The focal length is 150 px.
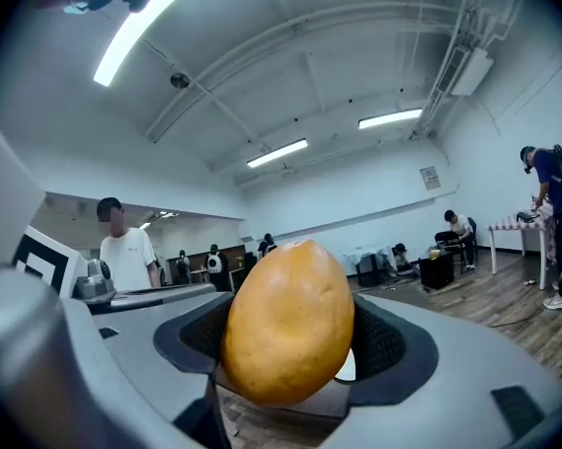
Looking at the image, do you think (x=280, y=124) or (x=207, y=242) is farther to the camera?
(x=207, y=242)

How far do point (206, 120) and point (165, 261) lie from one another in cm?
800.9

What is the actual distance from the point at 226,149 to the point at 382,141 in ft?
12.683

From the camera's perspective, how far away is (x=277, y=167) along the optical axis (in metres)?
4.108

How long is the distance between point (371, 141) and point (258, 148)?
2.911 m

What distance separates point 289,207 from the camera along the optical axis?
4.361 meters

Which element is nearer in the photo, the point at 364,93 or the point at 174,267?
the point at 364,93

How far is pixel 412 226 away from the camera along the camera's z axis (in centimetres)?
300.3

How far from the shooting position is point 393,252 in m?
2.823

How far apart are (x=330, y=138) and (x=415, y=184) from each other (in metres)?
2.484

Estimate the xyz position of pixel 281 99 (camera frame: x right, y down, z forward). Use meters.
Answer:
(-0.021, -2.222, 2.192)

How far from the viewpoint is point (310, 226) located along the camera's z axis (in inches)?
161.26

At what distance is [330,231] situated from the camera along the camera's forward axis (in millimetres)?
3904

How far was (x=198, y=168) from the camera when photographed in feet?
10.863

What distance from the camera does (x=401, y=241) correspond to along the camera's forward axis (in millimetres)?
3118

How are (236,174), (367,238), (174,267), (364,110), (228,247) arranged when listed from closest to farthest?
(364,110) < (367,238) < (236,174) < (228,247) < (174,267)

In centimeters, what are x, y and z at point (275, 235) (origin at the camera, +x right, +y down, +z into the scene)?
(-18.1, 32.9, 452.8)

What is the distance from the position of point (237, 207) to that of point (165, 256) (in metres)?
6.357

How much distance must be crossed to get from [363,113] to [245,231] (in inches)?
178.02

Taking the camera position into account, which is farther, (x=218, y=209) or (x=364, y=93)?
(x=218, y=209)

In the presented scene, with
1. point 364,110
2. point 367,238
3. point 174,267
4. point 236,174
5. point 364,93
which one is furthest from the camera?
point 174,267

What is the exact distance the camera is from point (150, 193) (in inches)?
86.69

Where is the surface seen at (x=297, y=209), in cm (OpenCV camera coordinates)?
(48.0, -42.6, 425.7)
